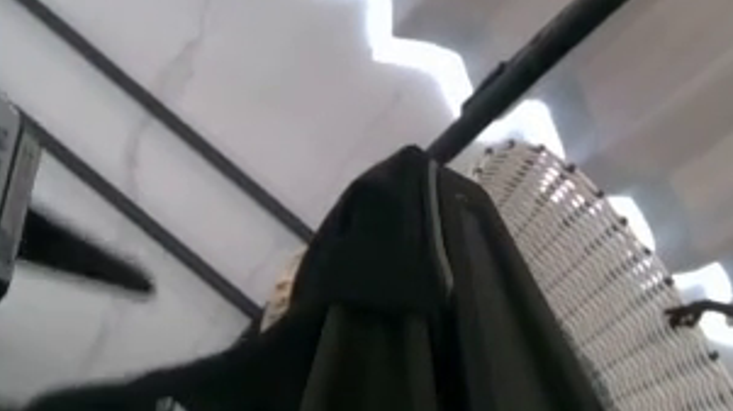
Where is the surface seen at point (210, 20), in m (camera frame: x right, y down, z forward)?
(-0.235, -0.281, 1.189)

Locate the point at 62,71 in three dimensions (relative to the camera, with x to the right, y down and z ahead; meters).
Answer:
(-0.405, -0.179, 1.040)

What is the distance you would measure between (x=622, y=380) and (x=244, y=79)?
2.262ft

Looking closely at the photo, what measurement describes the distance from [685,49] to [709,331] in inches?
19.57

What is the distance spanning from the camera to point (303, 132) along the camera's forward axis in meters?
1.184

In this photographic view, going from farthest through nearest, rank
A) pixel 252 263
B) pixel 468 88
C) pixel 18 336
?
pixel 468 88, pixel 252 263, pixel 18 336

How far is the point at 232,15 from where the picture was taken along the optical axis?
1.211 m

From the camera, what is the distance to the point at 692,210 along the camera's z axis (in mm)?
1350

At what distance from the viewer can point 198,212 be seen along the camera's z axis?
104.8cm

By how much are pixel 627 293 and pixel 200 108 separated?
0.646 metres

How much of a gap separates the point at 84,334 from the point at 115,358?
47mm

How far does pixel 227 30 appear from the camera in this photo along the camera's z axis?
1.195 meters

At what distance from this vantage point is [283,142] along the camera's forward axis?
115.9 centimetres

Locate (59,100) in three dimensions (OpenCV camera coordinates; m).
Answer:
(-0.401, -0.137, 1.022)

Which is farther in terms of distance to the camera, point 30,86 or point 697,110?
point 697,110

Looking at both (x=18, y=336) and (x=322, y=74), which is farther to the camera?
(x=322, y=74)

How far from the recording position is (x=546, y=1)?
3.992ft

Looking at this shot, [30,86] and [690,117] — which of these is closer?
[30,86]

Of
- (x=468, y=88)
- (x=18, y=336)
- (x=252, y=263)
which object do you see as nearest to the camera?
(x=18, y=336)

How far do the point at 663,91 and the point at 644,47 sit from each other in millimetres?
78

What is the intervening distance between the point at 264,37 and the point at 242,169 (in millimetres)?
240

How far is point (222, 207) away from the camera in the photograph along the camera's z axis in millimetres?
1068

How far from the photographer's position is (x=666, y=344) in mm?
736
